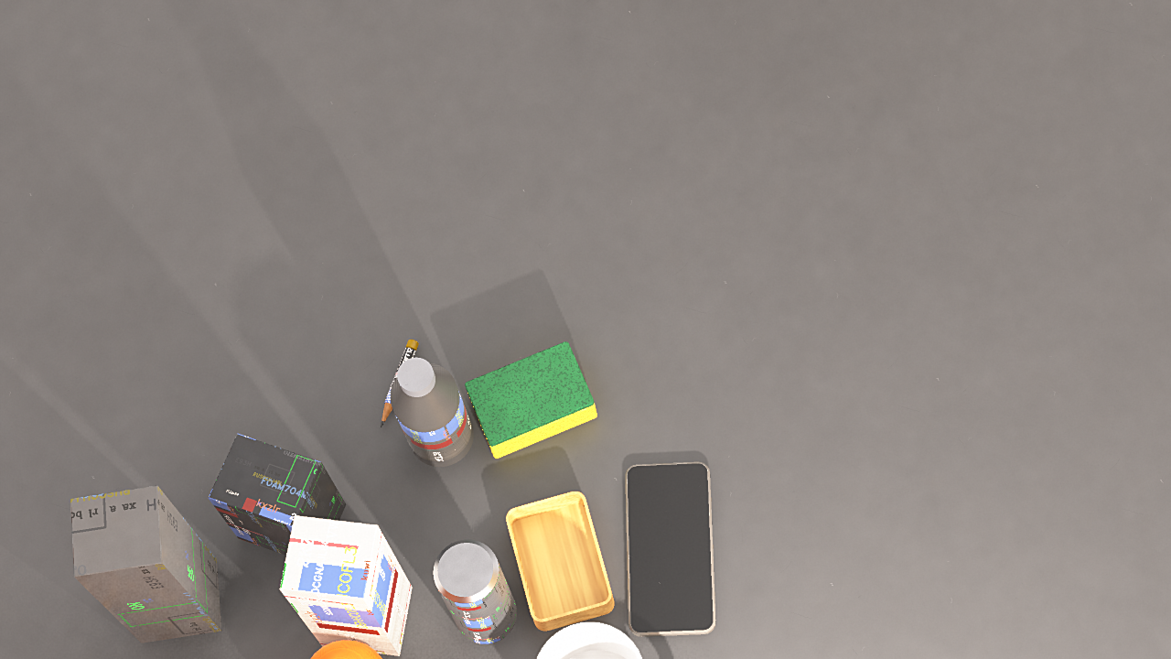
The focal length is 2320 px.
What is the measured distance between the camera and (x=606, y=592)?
1973 mm

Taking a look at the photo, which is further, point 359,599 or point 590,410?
point 590,410

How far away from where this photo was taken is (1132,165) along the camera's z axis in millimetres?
2085

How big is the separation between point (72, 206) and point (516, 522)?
1.734 ft

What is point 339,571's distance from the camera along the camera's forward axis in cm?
181.9

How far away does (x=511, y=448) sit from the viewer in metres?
2.023

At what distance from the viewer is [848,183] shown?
6.900 ft

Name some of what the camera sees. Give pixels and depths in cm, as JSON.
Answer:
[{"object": "can", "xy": [475, 591], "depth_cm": 184.7}]

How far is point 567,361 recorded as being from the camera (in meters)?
2.019

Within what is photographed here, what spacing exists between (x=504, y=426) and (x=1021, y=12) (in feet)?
2.052

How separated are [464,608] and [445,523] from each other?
0.532ft

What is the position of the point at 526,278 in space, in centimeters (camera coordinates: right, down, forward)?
(-5.3, -4.6, 209.5)

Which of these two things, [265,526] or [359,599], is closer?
[359,599]

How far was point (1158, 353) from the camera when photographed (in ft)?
6.610

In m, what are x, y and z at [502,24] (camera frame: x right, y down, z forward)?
(-0.078, -0.289, 2.198)

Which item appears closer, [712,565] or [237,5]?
[712,565]

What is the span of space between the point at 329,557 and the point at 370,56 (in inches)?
22.66

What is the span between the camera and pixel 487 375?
2.021 m
